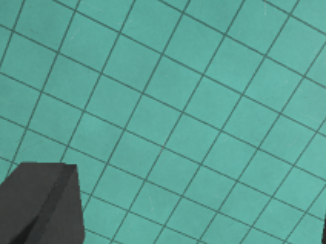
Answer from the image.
From the viewpoint of this photo, the surface at (106,191) is 33.3 centimetres away.
As far as I can tell, the surface at (209,220) is 33.8 centimetres from the camera.
The camera is separated from the surface at (82,68) by 30.0 centimetres.
The range from the camera to the surface at (282,58) is 29.1 centimetres.
The distance separating the surface at (106,191) and the surface at (82,68) is roughly 8.7 centimetres.
